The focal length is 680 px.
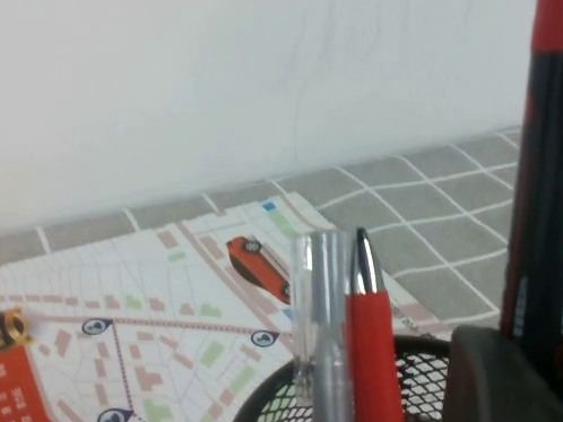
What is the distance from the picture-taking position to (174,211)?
41.9cm

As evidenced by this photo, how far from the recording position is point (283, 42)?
0.40m

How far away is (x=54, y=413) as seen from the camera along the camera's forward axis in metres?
0.27

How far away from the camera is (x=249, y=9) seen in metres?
0.38

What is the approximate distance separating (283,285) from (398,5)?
0.639ft

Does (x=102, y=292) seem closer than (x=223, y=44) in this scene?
Yes

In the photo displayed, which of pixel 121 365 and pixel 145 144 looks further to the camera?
pixel 145 144

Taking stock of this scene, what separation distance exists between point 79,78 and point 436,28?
23.0 centimetres

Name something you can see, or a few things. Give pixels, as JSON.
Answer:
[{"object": "red-barrelled pen", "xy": [373, 350]}, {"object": "clear-barrelled pen", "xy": [326, 327]}]

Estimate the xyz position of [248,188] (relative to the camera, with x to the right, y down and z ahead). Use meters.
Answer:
(-0.022, -0.015, 0.443)

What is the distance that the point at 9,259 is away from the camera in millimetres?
375

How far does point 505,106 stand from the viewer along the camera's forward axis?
0.53 meters

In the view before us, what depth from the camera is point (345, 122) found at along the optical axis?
18.09 inches

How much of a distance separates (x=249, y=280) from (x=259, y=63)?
0.13 meters

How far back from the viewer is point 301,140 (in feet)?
1.48

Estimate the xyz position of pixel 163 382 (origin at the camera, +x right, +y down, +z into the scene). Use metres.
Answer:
(-0.050, 0.073, 0.289)

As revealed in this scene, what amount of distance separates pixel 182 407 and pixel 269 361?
45 millimetres

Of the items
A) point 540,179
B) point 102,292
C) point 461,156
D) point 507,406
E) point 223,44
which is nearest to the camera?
point 507,406
